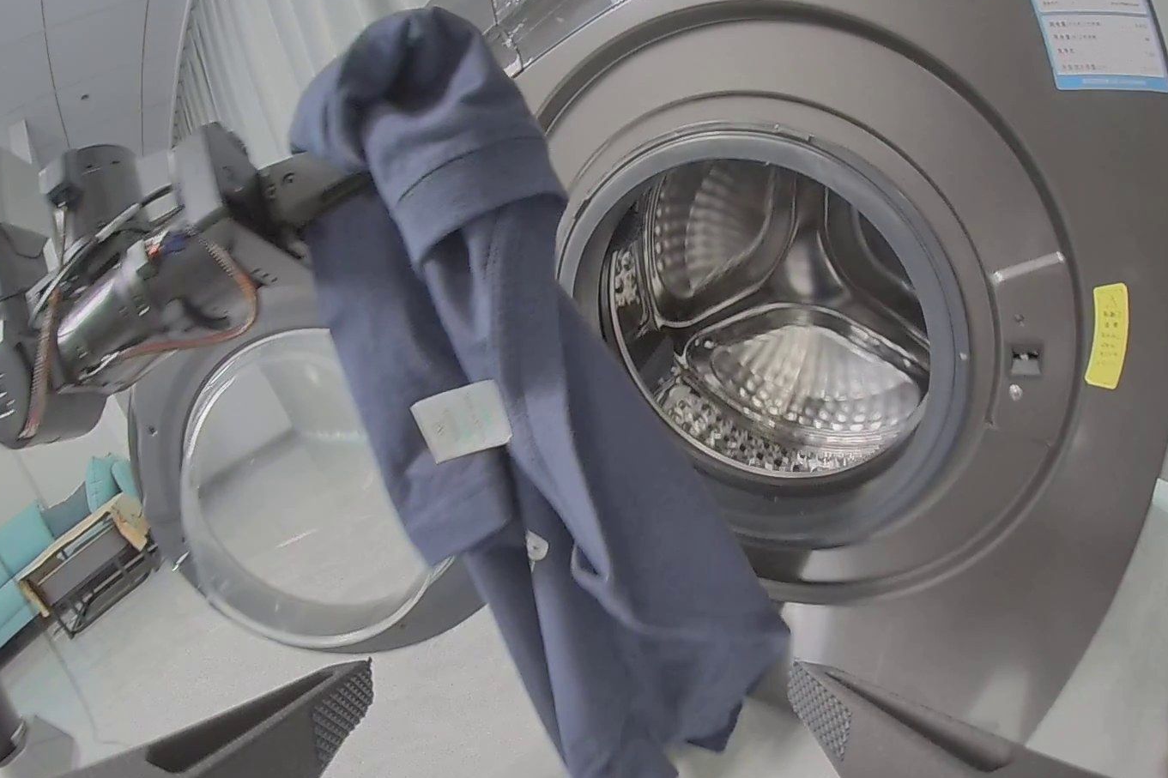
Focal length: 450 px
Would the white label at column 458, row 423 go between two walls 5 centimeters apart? yes
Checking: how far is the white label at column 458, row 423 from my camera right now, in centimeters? 18.2 centimeters
